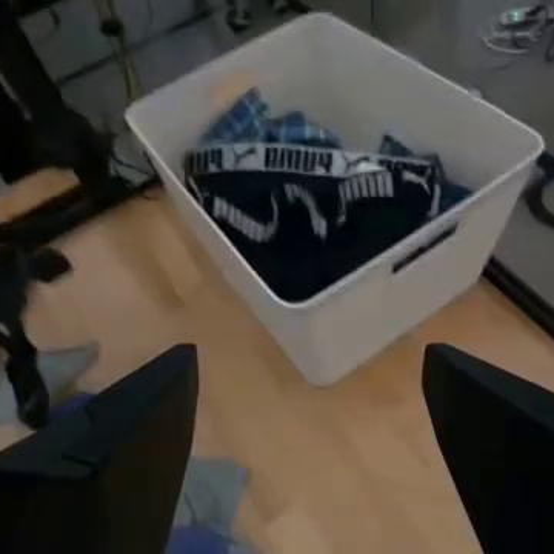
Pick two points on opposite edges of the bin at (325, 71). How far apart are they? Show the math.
Actual size ≈ 40.6 cm
Opposite edges: (262, 37), (449, 301)
Size in pixels = sqrt((449 - 262)^2 + (301 - 37)^2) = 324 px
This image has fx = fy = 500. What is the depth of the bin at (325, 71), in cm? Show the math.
Distance = focal length * actual size / size in pixels = 500 * 40.6 / 324 = 62.7 cm
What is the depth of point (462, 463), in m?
0.090
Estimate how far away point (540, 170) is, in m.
1.678
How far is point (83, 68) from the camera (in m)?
2.544
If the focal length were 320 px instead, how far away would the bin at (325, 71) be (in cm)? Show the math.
Distance = focal length * actual size / size in pixels = 320 * 40.6 / 324 = 40.1 cm
